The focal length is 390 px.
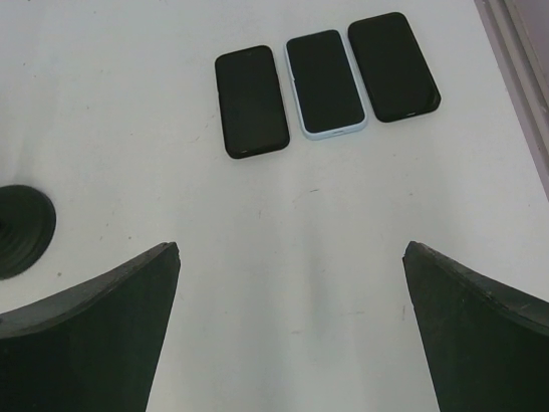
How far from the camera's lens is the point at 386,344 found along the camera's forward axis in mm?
358

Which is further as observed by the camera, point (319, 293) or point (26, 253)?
point (26, 253)

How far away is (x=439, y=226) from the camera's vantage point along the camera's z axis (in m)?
0.390

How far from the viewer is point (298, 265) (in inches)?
15.66

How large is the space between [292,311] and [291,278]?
31 mm

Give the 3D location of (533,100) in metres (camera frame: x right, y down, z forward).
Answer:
(0.306, -0.124, 0.445)

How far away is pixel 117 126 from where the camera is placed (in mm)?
497

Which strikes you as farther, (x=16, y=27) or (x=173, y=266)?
(x=16, y=27)

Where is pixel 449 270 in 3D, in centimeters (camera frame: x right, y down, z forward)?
(4.9, 1.8, 10.7)

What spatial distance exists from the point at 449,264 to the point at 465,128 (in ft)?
1.202

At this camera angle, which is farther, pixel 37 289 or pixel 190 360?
pixel 37 289

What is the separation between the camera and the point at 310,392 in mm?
354

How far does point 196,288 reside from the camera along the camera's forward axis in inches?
15.96

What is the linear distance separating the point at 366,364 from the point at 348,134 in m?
0.244

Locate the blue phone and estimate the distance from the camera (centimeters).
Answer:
[327,83], 45.9 centimeters

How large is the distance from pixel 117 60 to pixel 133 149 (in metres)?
0.147

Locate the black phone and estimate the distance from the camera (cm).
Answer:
(251, 100), 47.0 cm

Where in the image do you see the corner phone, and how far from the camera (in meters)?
(392, 65), 0.457 meters

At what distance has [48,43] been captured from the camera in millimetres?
570

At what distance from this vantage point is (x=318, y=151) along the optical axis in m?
0.442
